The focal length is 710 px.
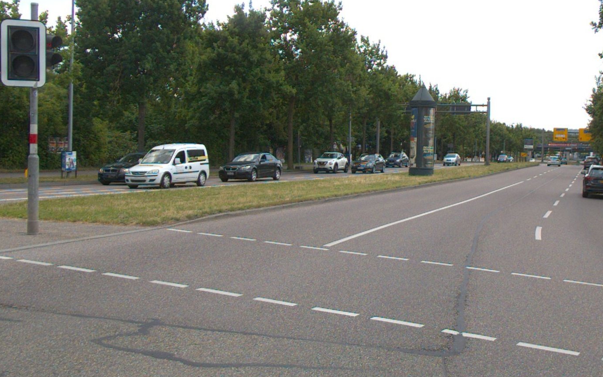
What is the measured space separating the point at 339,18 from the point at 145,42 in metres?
20.2

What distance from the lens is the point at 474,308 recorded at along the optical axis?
725 cm

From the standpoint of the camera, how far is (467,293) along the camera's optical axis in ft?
26.8

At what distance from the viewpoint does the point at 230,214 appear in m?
15.4

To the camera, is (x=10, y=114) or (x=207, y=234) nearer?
(x=207, y=234)

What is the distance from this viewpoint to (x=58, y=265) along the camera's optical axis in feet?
28.5

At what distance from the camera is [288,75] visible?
53.6 meters

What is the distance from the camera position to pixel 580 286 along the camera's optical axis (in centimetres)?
870

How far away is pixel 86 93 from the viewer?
1428 inches

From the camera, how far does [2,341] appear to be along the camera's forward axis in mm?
5498

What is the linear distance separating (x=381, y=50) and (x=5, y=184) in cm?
5022

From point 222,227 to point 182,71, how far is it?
27.7 meters

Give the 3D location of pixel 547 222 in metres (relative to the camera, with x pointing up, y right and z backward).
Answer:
(-0.83, 6.17, -17.47)

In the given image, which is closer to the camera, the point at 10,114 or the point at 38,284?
the point at 38,284

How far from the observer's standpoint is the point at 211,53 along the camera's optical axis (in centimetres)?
4506

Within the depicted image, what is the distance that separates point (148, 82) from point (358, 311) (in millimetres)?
30854

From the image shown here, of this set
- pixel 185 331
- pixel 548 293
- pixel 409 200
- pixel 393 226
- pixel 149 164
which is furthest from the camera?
pixel 149 164

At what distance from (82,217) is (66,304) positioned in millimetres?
7263

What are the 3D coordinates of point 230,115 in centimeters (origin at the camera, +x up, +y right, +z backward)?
(461, -468, -4699)

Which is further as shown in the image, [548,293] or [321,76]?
[321,76]

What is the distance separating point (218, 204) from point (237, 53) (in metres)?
30.7

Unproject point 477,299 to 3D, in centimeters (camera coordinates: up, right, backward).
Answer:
(-118, 196, -783)

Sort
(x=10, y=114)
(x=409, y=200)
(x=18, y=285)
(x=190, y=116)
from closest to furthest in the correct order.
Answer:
(x=18, y=285), (x=409, y=200), (x=10, y=114), (x=190, y=116)
